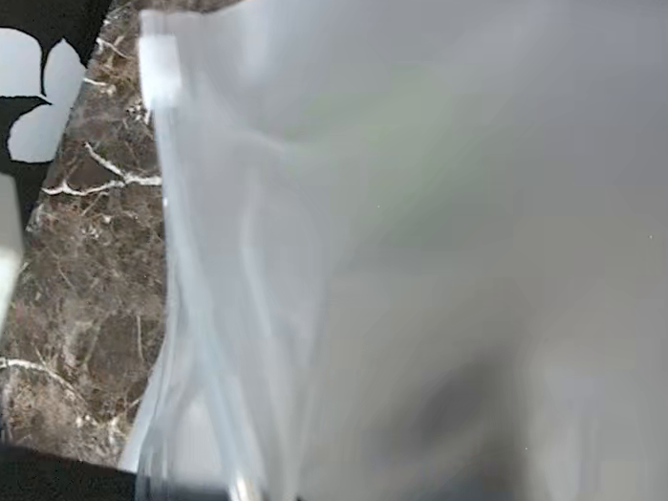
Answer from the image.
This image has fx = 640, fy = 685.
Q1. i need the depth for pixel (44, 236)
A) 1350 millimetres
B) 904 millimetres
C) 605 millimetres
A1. C

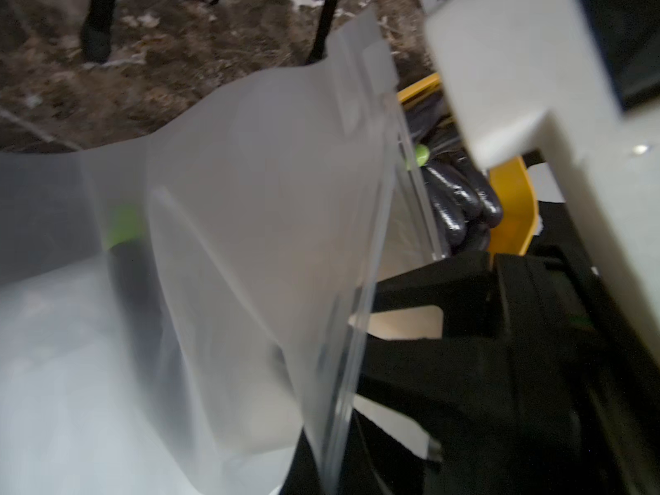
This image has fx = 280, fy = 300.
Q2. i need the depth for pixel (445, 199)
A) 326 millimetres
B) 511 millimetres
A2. A

